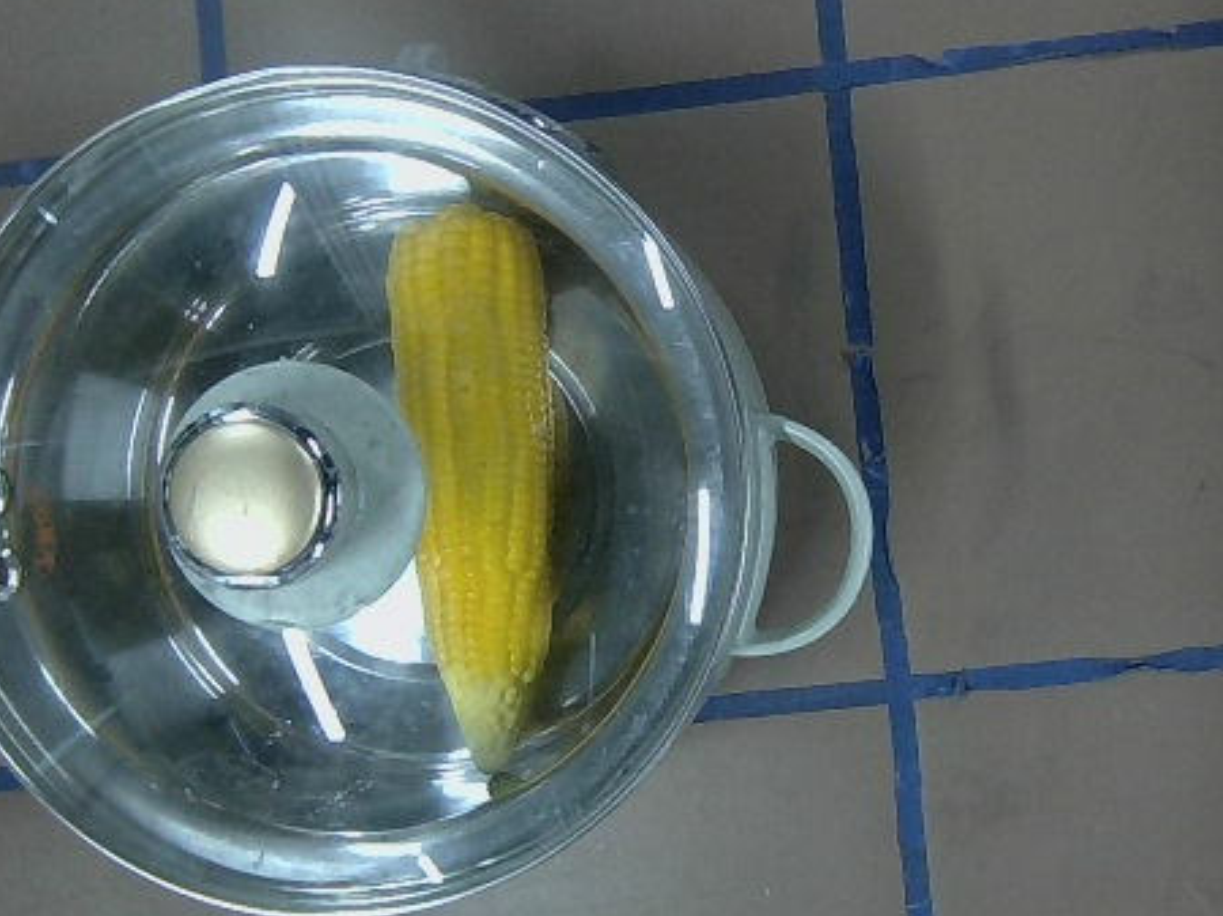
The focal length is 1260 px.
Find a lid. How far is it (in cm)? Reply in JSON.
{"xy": [235, 724], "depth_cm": 41.2}
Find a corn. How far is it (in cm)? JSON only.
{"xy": [463, 270], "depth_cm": 38.7}
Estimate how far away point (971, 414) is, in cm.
48.1
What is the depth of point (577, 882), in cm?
49.1
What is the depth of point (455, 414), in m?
0.388
